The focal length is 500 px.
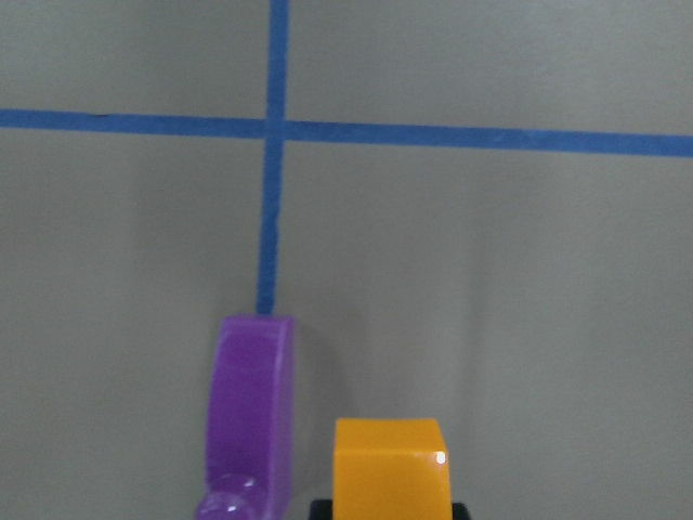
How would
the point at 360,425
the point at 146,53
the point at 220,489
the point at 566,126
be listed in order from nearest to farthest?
the point at 360,425, the point at 220,489, the point at 566,126, the point at 146,53

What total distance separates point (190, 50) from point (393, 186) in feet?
0.408

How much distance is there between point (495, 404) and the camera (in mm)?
239

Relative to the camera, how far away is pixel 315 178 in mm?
247

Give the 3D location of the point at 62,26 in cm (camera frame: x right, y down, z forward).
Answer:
(-14.9, -12.1, 26.1)

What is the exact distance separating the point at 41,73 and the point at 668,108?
31.1cm

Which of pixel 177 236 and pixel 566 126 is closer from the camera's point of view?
pixel 566 126

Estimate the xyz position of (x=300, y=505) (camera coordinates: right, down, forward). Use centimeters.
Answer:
(-2.4, 12.4, 25.1)

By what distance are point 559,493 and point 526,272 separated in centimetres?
10.6

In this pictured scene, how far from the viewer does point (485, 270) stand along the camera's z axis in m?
0.239

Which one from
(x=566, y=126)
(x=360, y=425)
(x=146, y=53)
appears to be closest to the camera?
(x=360, y=425)

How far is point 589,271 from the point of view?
0.233 meters

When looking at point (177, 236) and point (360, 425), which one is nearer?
point (360, 425)

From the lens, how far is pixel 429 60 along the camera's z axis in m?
0.239

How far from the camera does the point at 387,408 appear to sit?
24.5 centimetres

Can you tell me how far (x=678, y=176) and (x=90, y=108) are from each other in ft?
0.949

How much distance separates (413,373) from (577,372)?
0.077m

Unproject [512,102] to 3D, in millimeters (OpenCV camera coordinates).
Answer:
(78, -73, 235)

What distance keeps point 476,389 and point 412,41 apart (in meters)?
0.170

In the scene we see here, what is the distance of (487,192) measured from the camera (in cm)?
23.8

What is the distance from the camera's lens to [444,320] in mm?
241

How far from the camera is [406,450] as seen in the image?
133 mm

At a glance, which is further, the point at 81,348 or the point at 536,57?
the point at 81,348
